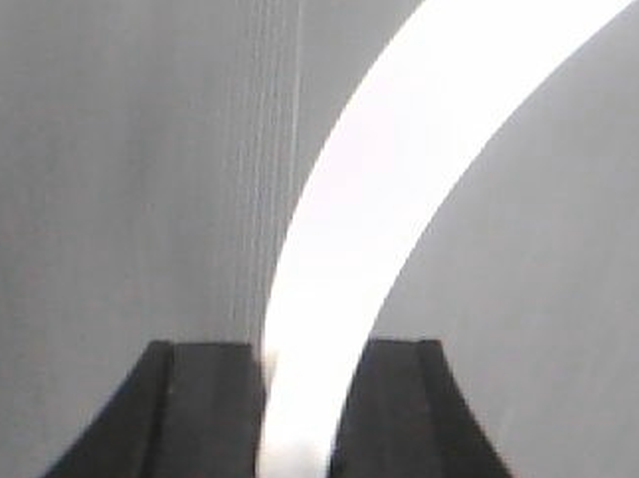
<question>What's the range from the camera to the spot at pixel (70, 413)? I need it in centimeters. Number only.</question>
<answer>27.5</answer>
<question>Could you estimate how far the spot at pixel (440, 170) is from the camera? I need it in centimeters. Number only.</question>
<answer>9.9</answer>
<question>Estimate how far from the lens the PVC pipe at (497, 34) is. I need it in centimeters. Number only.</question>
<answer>9.6</answer>
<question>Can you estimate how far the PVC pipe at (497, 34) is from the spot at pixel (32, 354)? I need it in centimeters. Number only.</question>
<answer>21.1</answer>
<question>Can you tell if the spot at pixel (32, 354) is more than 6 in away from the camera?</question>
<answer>yes</answer>
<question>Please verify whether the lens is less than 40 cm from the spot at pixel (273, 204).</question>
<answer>yes</answer>
